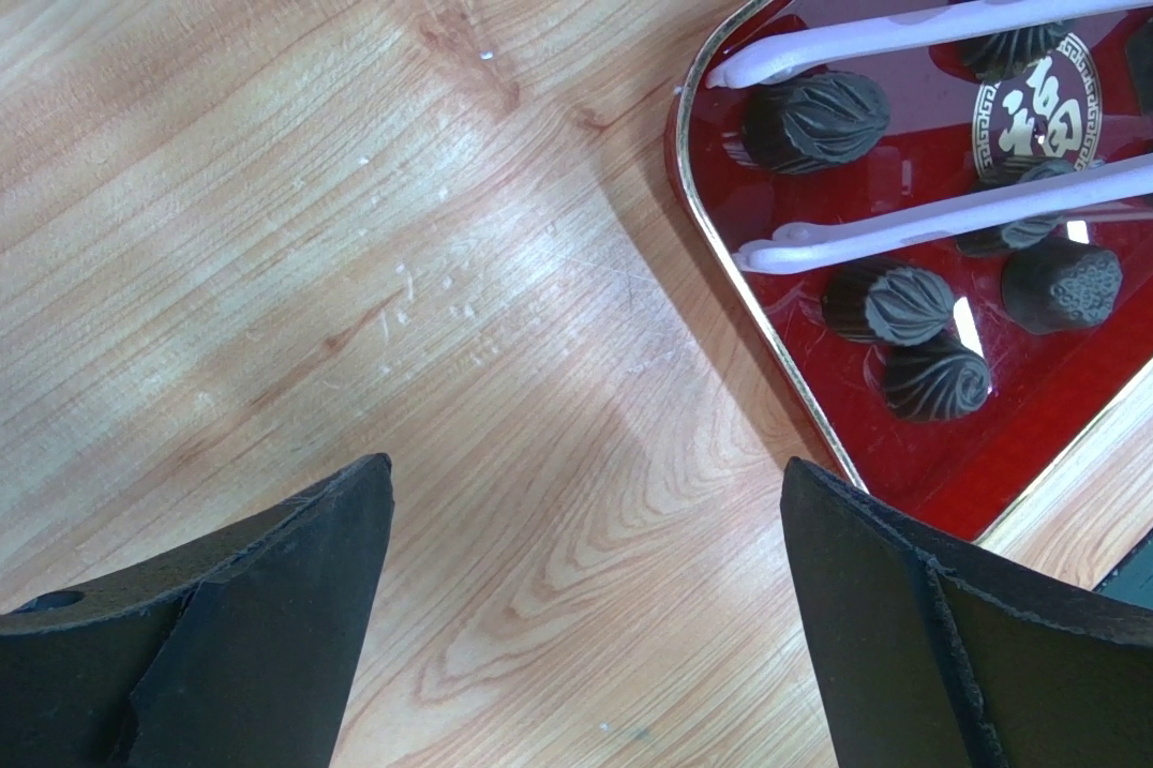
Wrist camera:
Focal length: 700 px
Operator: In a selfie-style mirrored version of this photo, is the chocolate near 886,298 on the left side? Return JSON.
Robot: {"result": "yes"}
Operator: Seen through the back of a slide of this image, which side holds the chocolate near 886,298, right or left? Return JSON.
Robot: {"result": "left"}
